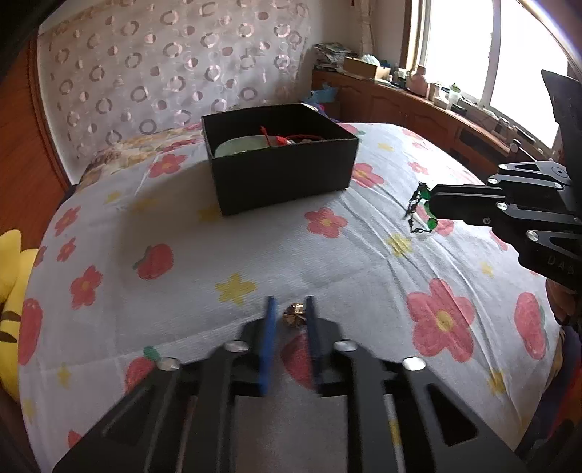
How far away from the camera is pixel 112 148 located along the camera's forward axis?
830 mm

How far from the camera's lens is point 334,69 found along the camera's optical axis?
1518 mm

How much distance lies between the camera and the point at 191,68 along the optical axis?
4.083 feet

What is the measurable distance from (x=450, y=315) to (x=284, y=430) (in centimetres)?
13.6

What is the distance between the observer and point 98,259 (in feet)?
0.492

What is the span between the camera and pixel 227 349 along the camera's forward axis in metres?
0.074

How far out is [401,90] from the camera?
117.0 centimetres

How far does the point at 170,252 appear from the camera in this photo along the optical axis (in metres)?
0.159

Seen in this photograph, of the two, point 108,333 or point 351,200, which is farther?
point 351,200

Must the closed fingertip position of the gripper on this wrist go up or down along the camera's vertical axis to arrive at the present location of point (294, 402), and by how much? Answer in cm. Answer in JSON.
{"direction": "down", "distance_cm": 4.7}

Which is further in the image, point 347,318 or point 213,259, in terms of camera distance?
point 213,259

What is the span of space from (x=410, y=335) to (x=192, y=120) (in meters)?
2.100

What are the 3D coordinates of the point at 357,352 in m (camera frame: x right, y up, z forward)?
(0.025, -0.039, 0.074)

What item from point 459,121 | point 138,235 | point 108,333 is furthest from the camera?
point 459,121

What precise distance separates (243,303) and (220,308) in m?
0.015

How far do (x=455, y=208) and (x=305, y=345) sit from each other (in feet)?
0.401

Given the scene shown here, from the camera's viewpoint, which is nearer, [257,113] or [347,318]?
[347,318]

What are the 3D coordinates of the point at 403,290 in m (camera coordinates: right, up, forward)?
(0.081, -0.031, 0.144)

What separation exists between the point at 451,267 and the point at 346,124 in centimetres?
31.0

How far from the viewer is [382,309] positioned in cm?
13.4

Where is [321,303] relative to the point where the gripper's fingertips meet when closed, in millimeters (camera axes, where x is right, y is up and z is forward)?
(20, -1, 7)

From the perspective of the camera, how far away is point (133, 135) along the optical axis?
138.7cm

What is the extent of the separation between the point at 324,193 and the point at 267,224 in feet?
0.223

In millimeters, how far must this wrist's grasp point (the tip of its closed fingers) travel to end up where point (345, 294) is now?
38

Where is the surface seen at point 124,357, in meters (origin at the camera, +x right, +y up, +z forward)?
(-0.108, -0.071, 0.102)

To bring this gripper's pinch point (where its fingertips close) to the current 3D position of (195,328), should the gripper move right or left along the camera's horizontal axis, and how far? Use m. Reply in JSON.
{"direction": "left", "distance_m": 0.058}

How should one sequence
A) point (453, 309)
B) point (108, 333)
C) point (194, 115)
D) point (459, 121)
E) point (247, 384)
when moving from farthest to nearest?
point (194, 115) > point (459, 121) > point (453, 309) > point (108, 333) > point (247, 384)
